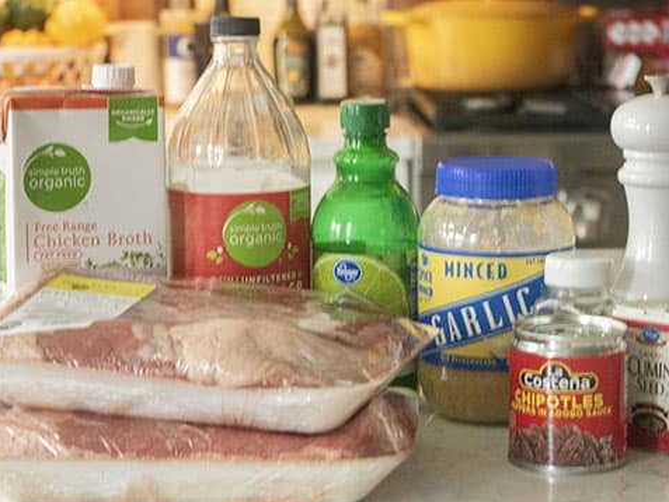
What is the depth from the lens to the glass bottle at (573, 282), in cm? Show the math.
Edge pixels: (531, 312), (614, 259)
Physical size parallel to the image plane ≈ 5.9 cm
Apparent size = √((614 − 531)² + (312 − 259)²) = 98 px
Focal length ≈ 2290 px
Depth = focal length × physical size / apparent size = 2290 × 5.9 / 98 = 137.9 cm
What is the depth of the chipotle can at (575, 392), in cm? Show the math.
Edge pixels: (567, 312), (567, 471)
Physical size parallel to the image plane ≈ 9.5 cm
Apparent size = 471 − 312 = 159 px
Depth = focal length × physical size / apparent size = 2290 × 9.5 / 159 = 136.8 cm
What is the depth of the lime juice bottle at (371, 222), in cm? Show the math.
Edge pixels: (382, 99), (375, 306)
Physical size parallel to the image plane ≈ 13.6 cm
Apparent size = √((382 − 375)² + (306 − 99)²) = 207 px
Depth = focal length × physical size / apparent size = 2290 × 13.6 / 207 = 150.5 cm
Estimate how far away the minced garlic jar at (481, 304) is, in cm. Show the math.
Edge pixels: (496, 156), (496, 424)
Physical size parallel to the image plane ≈ 17.0 cm
Apparent size = 424 − 156 = 268 px
Depth = focal length × physical size / apparent size = 2290 × 17.0 / 268 = 145.3 cm
